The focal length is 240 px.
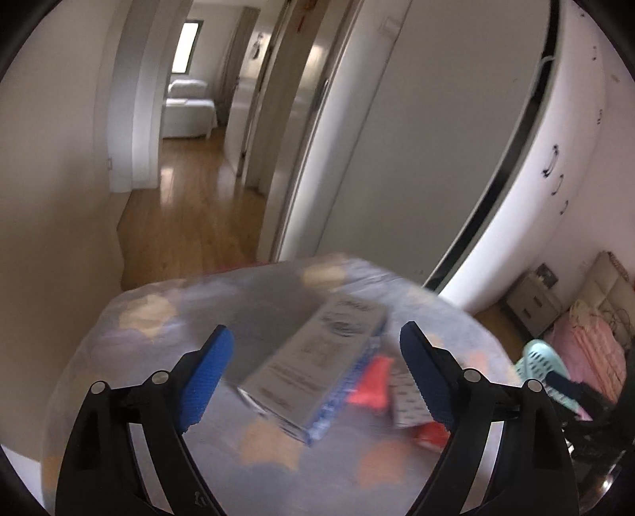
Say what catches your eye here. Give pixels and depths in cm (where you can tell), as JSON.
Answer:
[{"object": "red wrapper", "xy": [371, 381], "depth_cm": 18.3}, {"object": "carton", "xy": [317, 361], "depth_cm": 15.6}, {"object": "wooden-floor hallway", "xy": [190, 198], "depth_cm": 170.2}, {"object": "white sofa", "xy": [190, 107], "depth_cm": 241.4}, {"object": "pink bed", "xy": [587, 349]}, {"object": "nightstand", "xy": [535, 301]}]

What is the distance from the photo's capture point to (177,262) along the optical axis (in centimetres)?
120.4

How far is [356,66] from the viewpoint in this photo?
636mm

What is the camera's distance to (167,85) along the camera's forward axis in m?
1.255

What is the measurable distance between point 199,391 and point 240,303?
153 millimetres

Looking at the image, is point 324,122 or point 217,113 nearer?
point 324,122

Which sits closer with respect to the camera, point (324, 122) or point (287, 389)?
point (287, 389)

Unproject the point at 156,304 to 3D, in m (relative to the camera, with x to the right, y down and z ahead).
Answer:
(-0.147, 0.038, 0.185)

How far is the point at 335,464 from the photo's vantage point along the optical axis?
13.9cm

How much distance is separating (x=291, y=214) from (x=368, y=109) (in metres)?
0.527

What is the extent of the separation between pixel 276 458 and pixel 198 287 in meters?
0.167

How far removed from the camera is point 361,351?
0.538 feet

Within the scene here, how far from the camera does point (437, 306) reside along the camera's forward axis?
1.024ft

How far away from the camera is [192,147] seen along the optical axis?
2.532m

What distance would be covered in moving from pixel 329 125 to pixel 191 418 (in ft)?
2.956

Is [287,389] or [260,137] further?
[260,137]

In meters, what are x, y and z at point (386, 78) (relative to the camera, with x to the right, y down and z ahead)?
(0.250, -0.665, 0.674)

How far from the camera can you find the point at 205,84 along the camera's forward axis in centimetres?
293.9
